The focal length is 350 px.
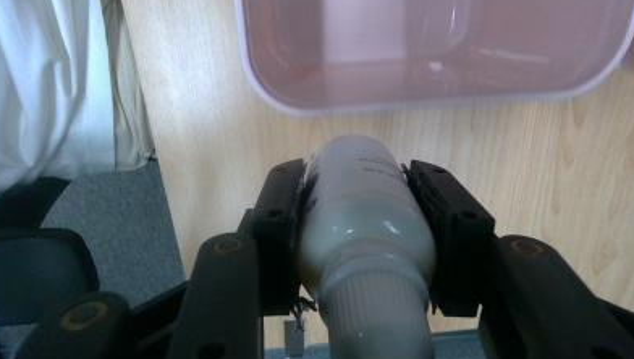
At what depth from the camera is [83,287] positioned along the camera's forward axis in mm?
302

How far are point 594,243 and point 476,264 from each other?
36.9 centimetres

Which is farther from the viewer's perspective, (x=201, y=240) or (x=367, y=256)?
(x=201, y=240)

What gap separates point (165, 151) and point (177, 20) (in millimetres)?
98

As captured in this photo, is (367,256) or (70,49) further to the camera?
(70,49)

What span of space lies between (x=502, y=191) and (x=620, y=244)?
0.15m

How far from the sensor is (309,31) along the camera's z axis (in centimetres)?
24.7

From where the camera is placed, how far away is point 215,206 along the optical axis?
0.30 meters

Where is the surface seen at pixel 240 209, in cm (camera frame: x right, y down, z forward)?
(-6.6, 2.6, 30.4)

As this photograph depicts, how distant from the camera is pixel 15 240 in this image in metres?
0.28

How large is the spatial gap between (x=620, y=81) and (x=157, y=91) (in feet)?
1.20

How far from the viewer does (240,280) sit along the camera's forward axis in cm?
6.1

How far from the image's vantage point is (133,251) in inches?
38.71

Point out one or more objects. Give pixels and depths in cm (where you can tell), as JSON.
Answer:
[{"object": "small white bottle", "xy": [367, 223], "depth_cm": 7.2}, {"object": "pink box", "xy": [440, 84]}]

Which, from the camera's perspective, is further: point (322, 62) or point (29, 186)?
point (29, 186)

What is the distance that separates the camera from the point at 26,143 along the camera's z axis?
0.924 feet

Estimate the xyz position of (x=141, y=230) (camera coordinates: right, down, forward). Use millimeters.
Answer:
(-473, 137, 953)

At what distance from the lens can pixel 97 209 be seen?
918mm
